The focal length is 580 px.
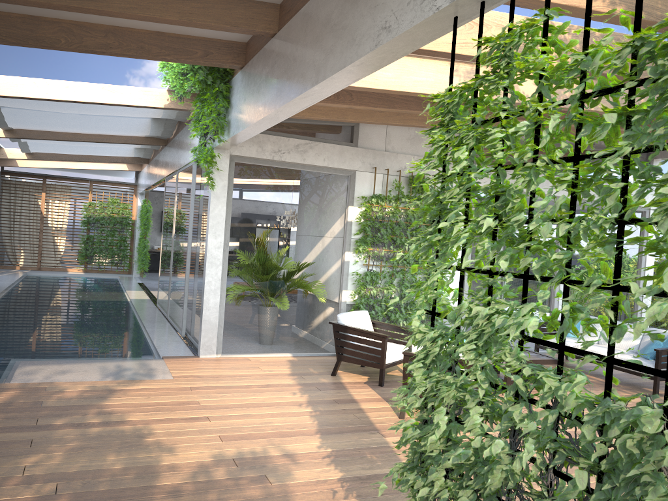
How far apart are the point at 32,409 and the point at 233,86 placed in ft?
12.7

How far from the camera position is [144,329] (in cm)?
970

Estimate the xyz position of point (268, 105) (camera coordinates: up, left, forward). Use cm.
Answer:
(129, 58, 516)

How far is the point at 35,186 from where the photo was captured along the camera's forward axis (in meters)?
19.2

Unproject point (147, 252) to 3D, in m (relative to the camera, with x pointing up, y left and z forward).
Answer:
(-0.07, 5.77, 17.86)

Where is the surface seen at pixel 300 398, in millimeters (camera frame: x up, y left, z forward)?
(-1511, 342, 5890)

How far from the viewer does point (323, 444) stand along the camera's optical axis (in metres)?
4.62

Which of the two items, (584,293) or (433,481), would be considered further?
(433,481)

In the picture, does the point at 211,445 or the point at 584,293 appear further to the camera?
the point at 211,445

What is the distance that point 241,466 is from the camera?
407cm

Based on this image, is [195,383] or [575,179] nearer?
[575,179]

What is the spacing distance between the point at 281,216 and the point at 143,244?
441 inches

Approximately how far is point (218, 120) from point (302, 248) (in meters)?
2.21

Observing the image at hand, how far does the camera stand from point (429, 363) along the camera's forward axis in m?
2.67

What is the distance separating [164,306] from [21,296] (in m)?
3.94

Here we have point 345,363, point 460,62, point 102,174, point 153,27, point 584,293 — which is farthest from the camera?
point 102,174

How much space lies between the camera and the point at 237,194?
7622 mm

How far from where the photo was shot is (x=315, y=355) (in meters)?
8.10

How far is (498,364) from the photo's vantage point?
2.25 meters

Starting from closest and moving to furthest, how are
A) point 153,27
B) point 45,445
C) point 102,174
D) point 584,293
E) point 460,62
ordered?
point 584,293, point 45,445, point 153,27, point 460,62, point 102,174

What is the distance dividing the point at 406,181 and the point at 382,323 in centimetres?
231

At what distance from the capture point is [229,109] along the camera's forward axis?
21.9ft

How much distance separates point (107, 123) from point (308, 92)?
25.2ft
